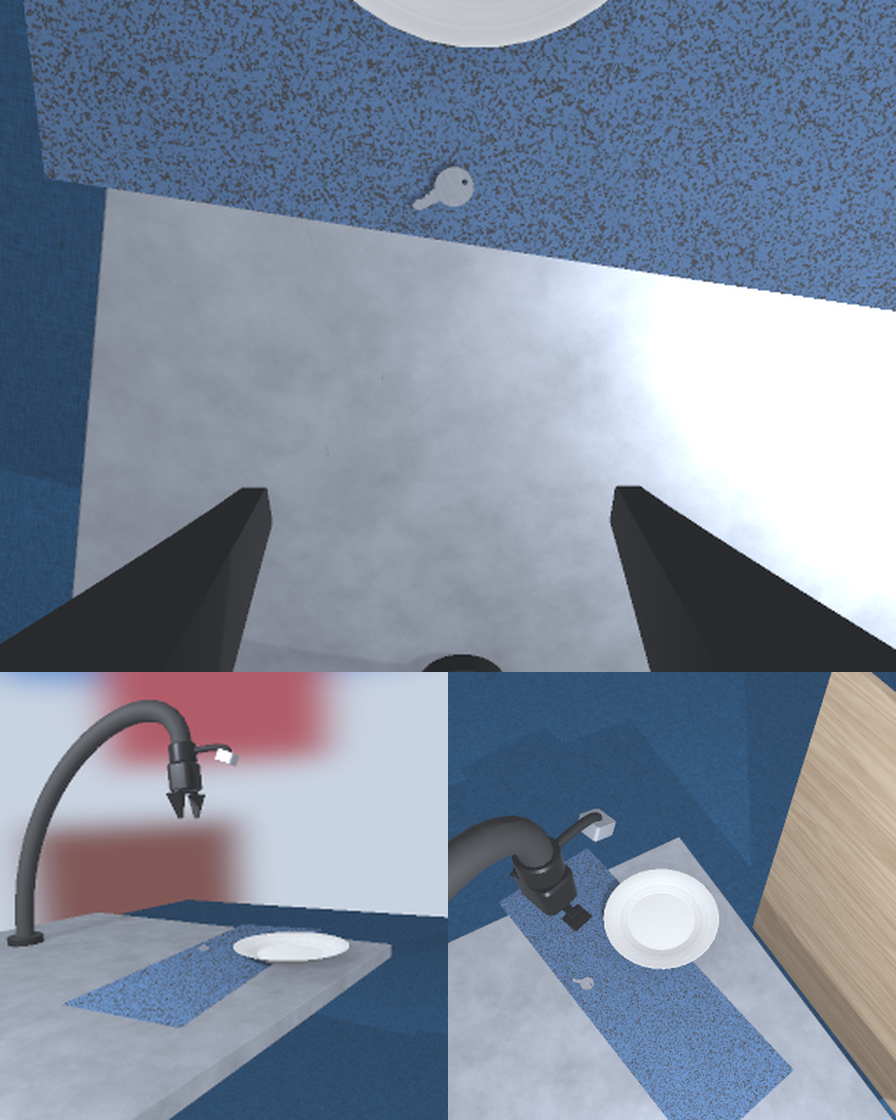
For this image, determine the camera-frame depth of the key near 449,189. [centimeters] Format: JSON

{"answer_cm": 39.3}

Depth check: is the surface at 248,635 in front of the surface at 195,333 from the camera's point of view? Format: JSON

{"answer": false}

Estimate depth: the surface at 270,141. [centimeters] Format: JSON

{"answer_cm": 38.4}

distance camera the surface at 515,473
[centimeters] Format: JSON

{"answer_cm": 49.4}

